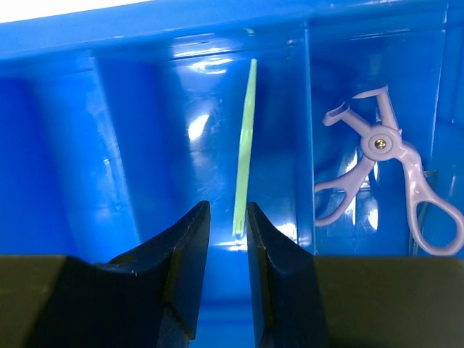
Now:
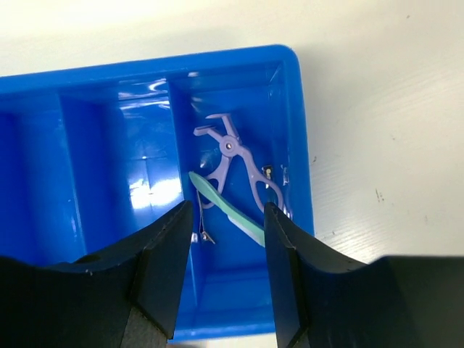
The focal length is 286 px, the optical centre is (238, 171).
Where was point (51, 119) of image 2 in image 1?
[82, 87]
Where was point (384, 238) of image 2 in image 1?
out of view
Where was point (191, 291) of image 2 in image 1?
hidden
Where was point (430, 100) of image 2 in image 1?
out of view
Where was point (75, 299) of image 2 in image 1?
on the gripper
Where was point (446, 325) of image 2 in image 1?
on the gripper
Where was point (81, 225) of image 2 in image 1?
hidden
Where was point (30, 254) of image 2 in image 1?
hidden
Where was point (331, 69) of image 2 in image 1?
out of view
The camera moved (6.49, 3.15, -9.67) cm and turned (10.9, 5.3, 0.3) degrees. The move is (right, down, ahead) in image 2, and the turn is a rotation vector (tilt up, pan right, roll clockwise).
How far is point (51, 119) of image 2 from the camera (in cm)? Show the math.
Match in image 1: (82, 87)
Lens distortion: small
Without the rotation = (82, 87) rotated by (-10.9, -5.3, -0.3) degrees = (52, 142)
Parallax in y = 142 - 119 = 23 px
Pixels from centre = 142 - 171 = -29 px
Depth = (focal length × move down - pixels from centre × move ahead) / parallax = (286 × 3.15 - (-29) × (-9.67)) / 23 = (900.9 - 280.43) / 23 = 620.47 / 23 = 27.0 cm
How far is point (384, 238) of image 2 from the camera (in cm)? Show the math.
Match in image 1: out of view, so can't triangulate
Depth ≈ 28.2 cm
